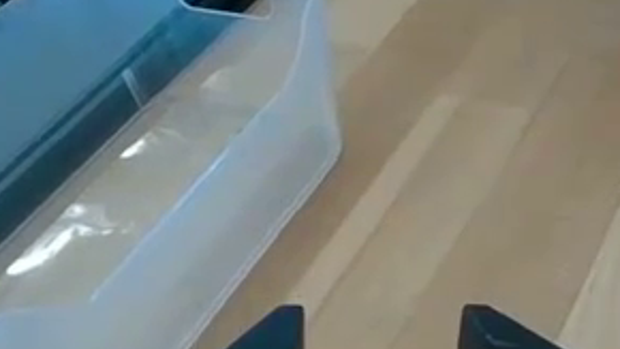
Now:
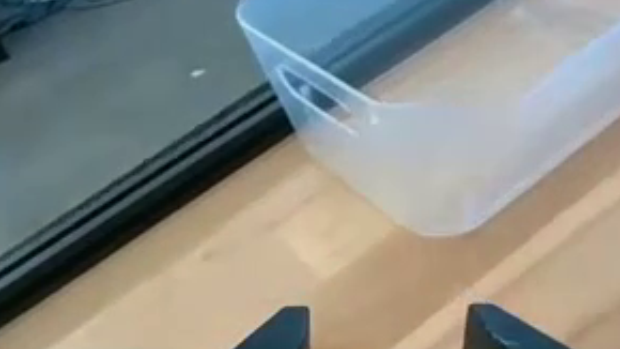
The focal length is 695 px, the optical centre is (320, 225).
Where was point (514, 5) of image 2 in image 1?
[161, 111]
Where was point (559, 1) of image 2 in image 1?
[206, 101]
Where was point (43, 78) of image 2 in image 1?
out of view
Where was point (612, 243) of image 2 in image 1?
out of view
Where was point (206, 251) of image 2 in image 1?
out of view
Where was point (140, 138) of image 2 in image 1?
out of view
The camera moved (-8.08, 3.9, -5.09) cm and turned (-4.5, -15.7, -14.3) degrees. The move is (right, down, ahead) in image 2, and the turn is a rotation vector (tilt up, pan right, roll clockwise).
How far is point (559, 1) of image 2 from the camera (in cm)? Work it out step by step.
Match in image 1: (206, 101)
Lens distortion: small
With the camera's turn undone = (206, 101) rotated by (4.5, 15.7, 14.3) degrees = (437, 43)
Disparity in x = 437 − 559 = -122 px
Pixels from centre = 437 − 320 = 117 px
Depth = (focal length × move right − pixels from centre × move ahead) / disparity = (695 × (-8.08) − 117 × (-5.09)) / (-122) = (-5615.6 − (-595.53)) / (-122) = -5020.07 / (-122) = 41.1 cm
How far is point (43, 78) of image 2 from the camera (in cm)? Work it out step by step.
Match in image 1: out of view, so can't triangulate
Depth by eye ≈ 244.7 cm
